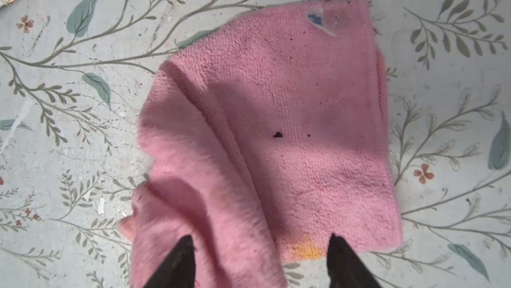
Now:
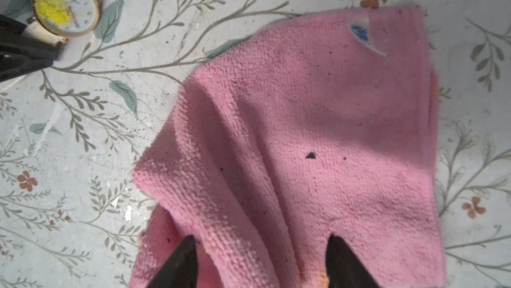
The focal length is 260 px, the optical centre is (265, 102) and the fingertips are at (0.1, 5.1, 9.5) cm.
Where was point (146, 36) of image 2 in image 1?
[120, 30]
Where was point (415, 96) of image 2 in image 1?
[365, 73]
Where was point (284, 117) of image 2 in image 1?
[252, 100]
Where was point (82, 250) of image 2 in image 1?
[52, 249]
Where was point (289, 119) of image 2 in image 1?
[256, 101]
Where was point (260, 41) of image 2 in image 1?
[228, 29]
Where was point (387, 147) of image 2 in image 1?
[345, 122]
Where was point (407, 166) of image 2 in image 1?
[363, 138]
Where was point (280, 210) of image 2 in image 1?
[253, 187]
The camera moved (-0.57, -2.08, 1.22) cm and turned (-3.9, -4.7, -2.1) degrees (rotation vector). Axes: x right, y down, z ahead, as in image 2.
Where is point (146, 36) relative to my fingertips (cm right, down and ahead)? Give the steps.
In image 1: (120, 30)
Lens distortion: small
Without the rotation = (120, 30) rotated by (3.9, 4.7, 2.1) degrees = (147, 9)
Disparity in y = 9 - 36 = -27 px
Pixels from centre = 9 - 102 = -93 px
Depth = (focal length · move down - pixels from centre · move ahead) / disparity = (260 · (-2.08) - (-93) · 1.22) / (-27) = (-540.8 - (-113.46)) / (-27) = -427.34 / (-27) = 15.8 cm
Right of the camera ≈ -7.2 cm
Down from the camera ≈ -3.7 cm
From the fingertips = (right, down, depth) - fingertips = (-7.2, -3.7, 15.8) - (0.1, 5.1, 9.5) = (-7.3, -8.8, 6.3) cm
Between the fingers? no
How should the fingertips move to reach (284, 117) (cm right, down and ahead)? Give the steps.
In image 1: (252, 100)
Lens distortion: small
Without the rotation = (252, 100) rotated by (3.9, 4.7, 2.1) degrees = (274, 82)
Disparity in y = 82 - 117 = -35 px
Pixels from centre = 82 - 102 = -20 px
Depth = (focal length · move down - pixels from centre · move ahead) / disparity = (260 · (-2.08) - (-20) · 1.22) / (-35) = (-540.8 - (-24.4)) / (-35) = -516.4 / (-35) = 14.8 cm
Right of the camera = (x - centre x) · depth / focal length = (284 - 265) · 14.8 / 260 = 1.1 cm
Down from the camera = (y - centre y) · depth / focal length = (117 - 102) · 14.8 / 260 = 0.9 cm
From the fingertips = (right, down, depth) - fingertips = (1.1, 0.9, 14.8) - (0.1, 5.1, 9.5) = (1.0, -4.2, 5.3) cm
Between the fingers? no
